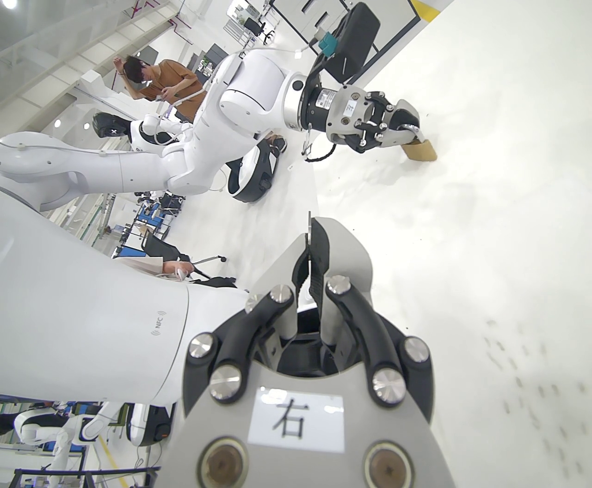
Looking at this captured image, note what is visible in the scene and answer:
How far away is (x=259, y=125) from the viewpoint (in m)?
0.34

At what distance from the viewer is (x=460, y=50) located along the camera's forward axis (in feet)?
1.10

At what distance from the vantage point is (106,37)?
3788 millimetres

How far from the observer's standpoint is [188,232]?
4060mm

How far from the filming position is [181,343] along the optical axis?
0.35 metres

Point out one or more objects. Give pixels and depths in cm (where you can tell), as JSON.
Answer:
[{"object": "thin metal key", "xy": [310, 222]}, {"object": "brass padlock", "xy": [419, 151], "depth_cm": 30.8}]

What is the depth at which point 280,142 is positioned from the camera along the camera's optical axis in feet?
8.58

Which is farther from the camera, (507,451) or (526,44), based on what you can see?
(526,44)

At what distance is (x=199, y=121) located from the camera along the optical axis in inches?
13.85

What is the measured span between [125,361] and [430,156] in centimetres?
52.9

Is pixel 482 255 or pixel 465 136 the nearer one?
pixel 482 255

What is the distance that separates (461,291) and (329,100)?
0.900ft

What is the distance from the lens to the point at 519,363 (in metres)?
0.17

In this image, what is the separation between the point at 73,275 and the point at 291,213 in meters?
1.65

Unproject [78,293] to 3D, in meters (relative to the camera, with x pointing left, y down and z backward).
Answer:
(0.324, 0.089, -0.294)

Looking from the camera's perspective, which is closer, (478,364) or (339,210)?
(478,364)

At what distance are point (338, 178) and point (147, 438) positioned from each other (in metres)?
2.85

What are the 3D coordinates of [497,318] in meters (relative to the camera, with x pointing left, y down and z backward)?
(-0.176, 0.079, -0.193)
